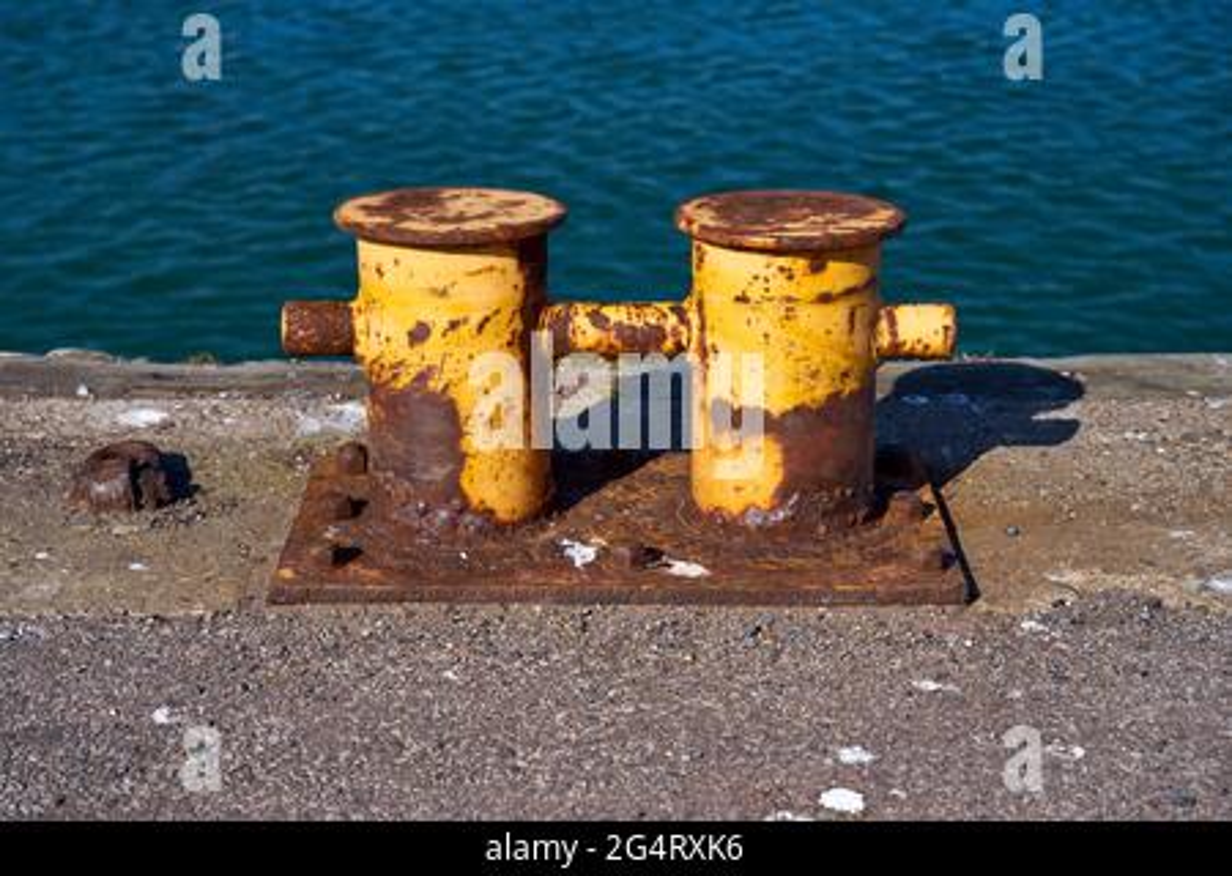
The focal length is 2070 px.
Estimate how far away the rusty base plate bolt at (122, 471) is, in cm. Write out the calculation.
Edge pixels: (71, 487), (172, 487)
Actual size ≈ 28.8 cm
Apparent size = 172 - 71 = 101 px
Distance = focal length × actual size / apparent size = 2070 × 28.8 / 101 = 590.3 cm
